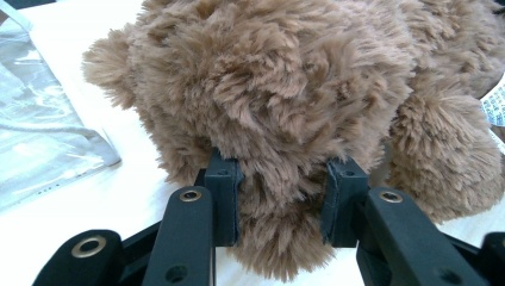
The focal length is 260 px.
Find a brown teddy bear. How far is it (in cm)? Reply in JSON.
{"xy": [286, 89], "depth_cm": 7.6}
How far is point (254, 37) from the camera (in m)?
0.074
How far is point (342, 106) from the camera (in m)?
0.082
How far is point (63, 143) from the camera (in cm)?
20.7
